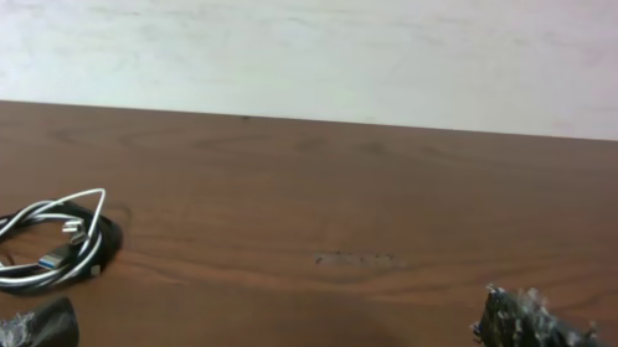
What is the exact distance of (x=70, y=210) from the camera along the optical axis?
35.4cm

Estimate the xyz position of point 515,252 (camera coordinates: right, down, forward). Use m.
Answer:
(0.190, 0.074, 0.388)

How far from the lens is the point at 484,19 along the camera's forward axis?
0.556 metres

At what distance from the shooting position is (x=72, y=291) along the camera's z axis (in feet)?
0.958

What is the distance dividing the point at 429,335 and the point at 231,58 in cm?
44.3

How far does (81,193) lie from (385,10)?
0.435 metres

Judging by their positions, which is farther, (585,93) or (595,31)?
(585,93)

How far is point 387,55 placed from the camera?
1.892 ft

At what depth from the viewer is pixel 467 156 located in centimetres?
55.4

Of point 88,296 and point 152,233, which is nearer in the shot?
point 88,296

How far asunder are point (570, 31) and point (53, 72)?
725 mm

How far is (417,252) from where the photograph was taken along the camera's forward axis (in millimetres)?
374

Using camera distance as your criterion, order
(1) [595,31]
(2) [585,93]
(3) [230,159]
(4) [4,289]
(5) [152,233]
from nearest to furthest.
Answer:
(4) [4,289] → (5) [152,233] → (3) [230,159] → (1) [595,31] → (2) [585,93]

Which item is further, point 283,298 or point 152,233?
point 152,233

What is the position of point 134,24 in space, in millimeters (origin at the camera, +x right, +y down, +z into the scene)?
(-244, -209, 549)

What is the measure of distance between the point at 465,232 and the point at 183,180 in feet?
0.988

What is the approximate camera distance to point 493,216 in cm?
43.6

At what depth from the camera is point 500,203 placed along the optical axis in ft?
1.508

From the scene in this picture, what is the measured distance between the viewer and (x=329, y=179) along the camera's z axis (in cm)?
47.3

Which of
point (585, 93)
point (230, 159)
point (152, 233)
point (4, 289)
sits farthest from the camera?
point (585, 93)

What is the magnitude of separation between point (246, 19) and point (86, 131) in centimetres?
26.7

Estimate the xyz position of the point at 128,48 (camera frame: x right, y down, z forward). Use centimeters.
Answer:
(-26.0, -18.0, 56.4)

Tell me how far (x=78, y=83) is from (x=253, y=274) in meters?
0.457
